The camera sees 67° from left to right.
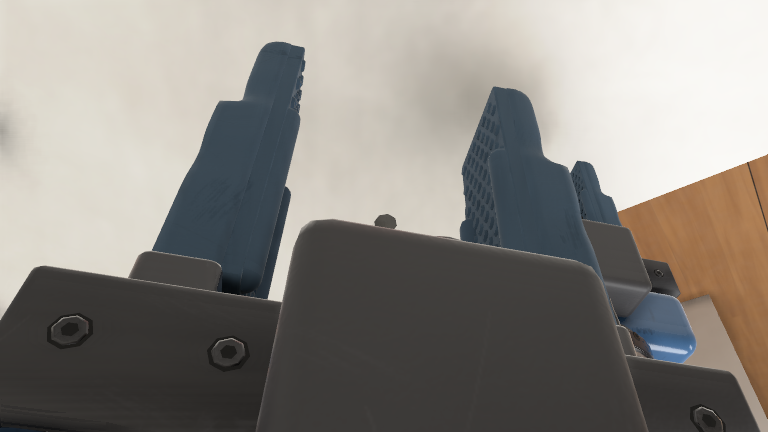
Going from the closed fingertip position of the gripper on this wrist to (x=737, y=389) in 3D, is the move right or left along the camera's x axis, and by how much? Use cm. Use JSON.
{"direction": "right", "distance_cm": 4.7}

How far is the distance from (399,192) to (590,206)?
0.493 feet

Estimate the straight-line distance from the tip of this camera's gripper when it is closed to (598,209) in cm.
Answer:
19.7

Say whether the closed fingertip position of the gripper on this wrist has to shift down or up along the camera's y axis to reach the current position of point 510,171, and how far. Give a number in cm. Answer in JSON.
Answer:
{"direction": "down", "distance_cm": 1.8}

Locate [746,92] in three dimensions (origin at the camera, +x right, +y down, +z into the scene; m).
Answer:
(0.224, -0.076, 0.361)

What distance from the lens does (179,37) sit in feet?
1.15

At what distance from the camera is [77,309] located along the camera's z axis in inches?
2.69

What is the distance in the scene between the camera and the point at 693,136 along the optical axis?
384mm

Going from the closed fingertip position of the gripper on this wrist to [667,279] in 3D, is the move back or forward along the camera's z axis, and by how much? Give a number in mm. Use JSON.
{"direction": "forward", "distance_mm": 114}

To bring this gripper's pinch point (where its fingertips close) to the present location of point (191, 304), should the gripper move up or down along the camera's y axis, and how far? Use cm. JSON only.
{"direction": "down", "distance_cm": 3.9}

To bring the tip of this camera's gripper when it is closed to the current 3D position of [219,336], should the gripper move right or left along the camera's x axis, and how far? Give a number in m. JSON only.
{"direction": "left", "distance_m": 0.021}

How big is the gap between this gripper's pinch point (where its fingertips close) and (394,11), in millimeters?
199

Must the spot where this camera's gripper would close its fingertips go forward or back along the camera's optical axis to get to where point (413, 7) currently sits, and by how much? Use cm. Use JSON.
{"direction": "forward", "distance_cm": 17.6}

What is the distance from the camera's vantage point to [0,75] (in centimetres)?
37.2

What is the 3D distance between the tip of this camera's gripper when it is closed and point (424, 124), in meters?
0.23

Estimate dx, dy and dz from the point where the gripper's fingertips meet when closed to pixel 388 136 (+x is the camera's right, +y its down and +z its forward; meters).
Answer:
(0.002, -0.026, 0.238)

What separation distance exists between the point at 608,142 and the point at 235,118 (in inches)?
12.95

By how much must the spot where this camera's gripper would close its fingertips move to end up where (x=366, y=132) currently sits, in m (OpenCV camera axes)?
(-0.013, -0.028, 0.236)

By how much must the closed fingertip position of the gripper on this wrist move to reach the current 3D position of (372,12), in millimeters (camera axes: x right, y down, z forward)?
(-8, -89, 179)
